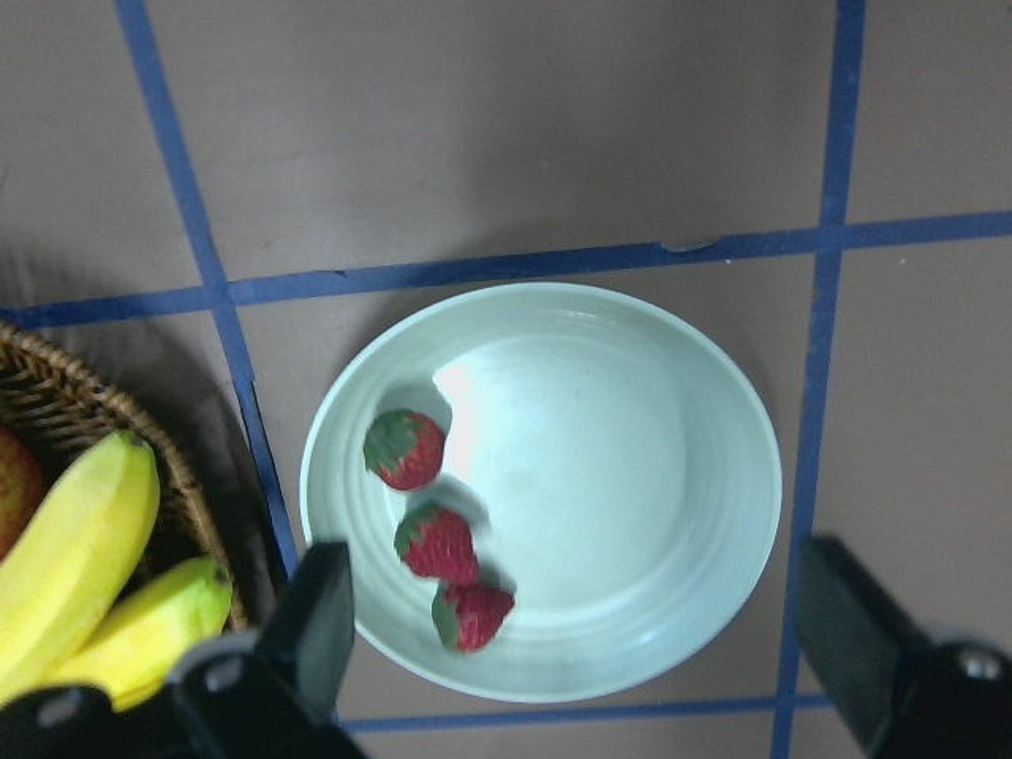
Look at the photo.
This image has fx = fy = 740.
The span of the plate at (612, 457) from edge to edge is 19.4 centimeters.
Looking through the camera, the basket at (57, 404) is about 30.5 centimeters away.
